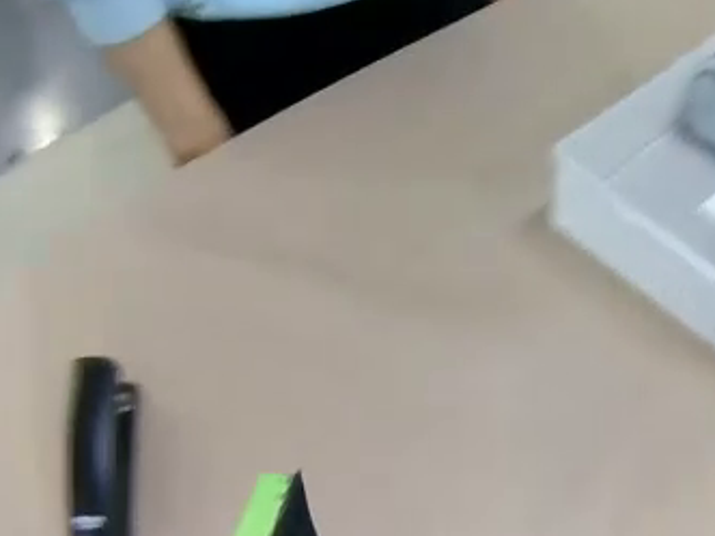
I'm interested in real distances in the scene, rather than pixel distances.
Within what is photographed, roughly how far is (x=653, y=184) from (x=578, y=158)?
0.10 m

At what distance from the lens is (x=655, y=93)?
0.59m

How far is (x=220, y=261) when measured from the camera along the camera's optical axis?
55.5cm

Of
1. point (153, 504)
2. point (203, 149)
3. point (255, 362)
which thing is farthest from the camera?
point (203, 149)

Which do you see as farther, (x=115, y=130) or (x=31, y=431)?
(x=115, y=130)

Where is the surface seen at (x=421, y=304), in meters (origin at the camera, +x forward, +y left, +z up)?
(0.533, -0.043, -0.025)

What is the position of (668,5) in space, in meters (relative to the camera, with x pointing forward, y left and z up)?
(0.769, -0.333, 0.287)

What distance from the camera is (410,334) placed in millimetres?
519

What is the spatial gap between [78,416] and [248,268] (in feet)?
0.56

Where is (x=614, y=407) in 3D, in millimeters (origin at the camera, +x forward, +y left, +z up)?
(484, -165, -92)

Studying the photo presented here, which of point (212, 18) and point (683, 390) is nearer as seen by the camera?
point (683, 390)

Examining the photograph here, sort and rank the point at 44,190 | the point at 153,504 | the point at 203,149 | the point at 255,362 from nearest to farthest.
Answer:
the point at 153,504 < the point at 255,362 < the point at 203,149 < the point at 44,190

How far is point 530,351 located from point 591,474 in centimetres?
9.4

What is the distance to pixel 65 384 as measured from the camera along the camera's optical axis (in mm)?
495

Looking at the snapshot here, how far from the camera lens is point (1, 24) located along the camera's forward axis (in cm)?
214.0

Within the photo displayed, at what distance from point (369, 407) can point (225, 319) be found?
0.383 ft

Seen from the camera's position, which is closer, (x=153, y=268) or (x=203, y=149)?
(x=153, y=268)

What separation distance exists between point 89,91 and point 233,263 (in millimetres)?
1595

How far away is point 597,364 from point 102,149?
1605mm

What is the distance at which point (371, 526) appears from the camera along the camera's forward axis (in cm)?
44.1

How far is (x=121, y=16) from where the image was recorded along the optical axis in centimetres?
57.2

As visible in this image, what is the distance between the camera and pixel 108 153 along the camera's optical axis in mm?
1849

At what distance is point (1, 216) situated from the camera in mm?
1735
